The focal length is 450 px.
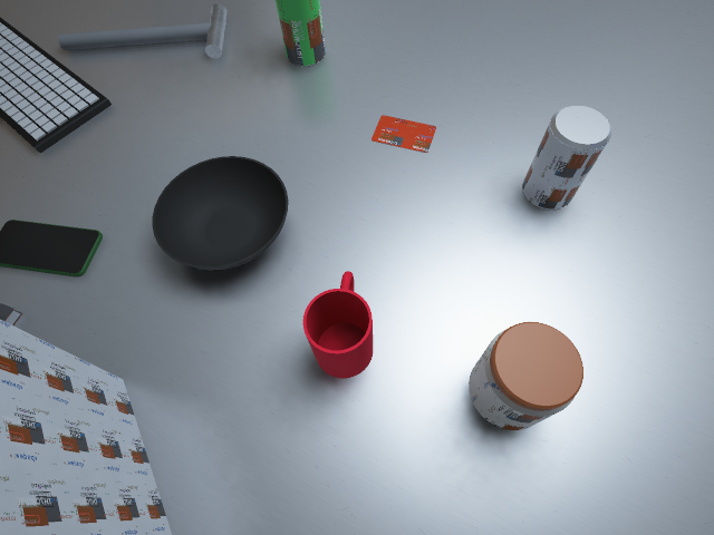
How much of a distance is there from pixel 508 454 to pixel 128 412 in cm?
40.0

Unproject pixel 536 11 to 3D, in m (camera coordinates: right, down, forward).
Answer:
(0.312, -0.446, 0.787)

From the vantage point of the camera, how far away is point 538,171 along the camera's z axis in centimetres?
55.3

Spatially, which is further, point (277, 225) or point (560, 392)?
point (277, 225)

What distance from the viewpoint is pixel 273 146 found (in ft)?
2.19

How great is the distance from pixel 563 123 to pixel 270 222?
369 millimetres

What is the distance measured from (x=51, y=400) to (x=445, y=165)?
0.53m

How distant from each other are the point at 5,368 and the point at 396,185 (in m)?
0.47

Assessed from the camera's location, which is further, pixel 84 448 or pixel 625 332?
pixel 625 332

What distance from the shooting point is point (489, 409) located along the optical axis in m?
0.44

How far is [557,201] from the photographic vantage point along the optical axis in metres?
0.57

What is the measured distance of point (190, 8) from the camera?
835 mm

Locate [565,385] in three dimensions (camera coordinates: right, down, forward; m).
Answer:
(0.177, 0.100, 0.384)

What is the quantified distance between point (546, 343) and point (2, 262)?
0.66 m

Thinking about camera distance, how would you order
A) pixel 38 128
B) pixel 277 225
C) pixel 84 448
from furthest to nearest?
1. pixel 38 128
2. pixel 277 225
3. pixel 84 448

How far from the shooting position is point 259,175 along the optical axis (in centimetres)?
60.1

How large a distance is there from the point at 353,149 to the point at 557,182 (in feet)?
0.92

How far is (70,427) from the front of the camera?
36.5 centimetres

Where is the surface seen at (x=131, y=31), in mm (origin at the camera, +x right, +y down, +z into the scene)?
(-385, -402, 769)

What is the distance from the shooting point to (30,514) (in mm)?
276

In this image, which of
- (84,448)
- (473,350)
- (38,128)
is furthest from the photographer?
(38,128)

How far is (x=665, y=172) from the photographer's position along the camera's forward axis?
2.018 ft

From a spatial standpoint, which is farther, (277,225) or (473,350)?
(277,225)
